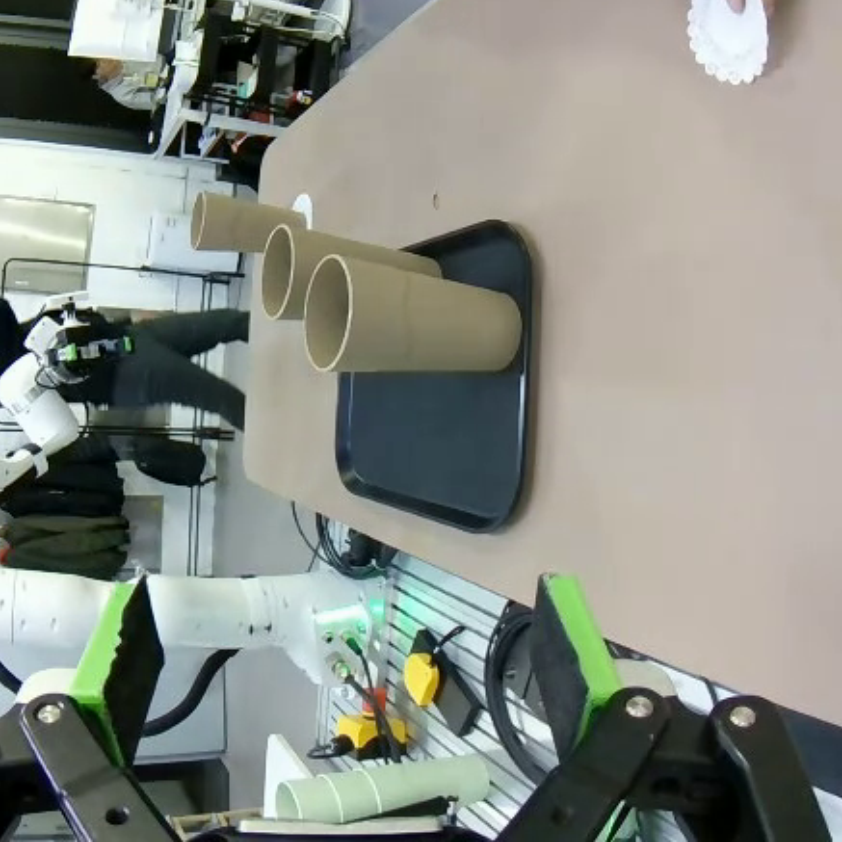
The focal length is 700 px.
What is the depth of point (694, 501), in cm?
38.0
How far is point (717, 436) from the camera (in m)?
0.369
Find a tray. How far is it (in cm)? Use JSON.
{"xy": [432, 446], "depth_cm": 65.7}
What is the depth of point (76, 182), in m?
4.039
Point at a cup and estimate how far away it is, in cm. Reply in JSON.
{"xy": [376, 316], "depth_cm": 47.8}
